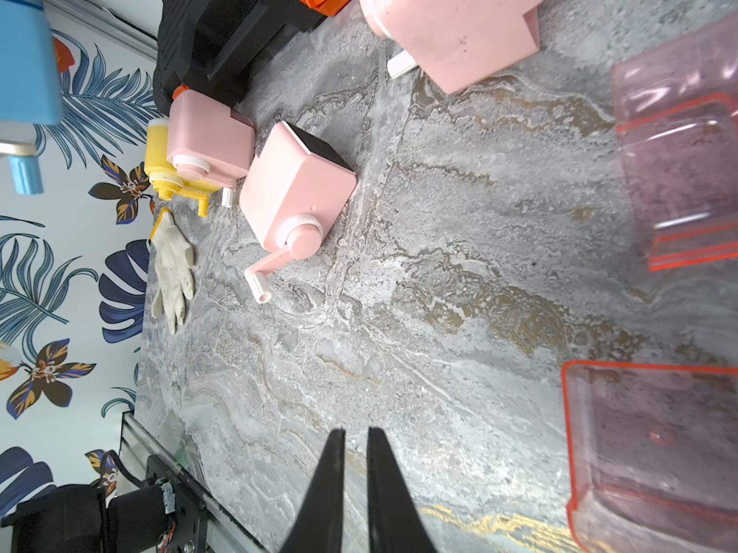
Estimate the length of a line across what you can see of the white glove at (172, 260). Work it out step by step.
Physical span ≈ 19.2 cm
Opposite edges: (172, 215), (173, 334)
Span in pixels = √((173 − 172)² + (334 − 215)²) = 119 px
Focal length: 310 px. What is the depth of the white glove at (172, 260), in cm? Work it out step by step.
Distance = focal length × physical span / span in pixels = 310 × 19.2 / 119 = 50.0 cm
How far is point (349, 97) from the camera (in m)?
0.259
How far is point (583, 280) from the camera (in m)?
0.138
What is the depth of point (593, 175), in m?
0.139
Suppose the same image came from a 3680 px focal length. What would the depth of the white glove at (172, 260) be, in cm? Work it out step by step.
Distance = focal length × physical span / span in pixels = 3680 × 19.2 / 119 = 593.7 cm
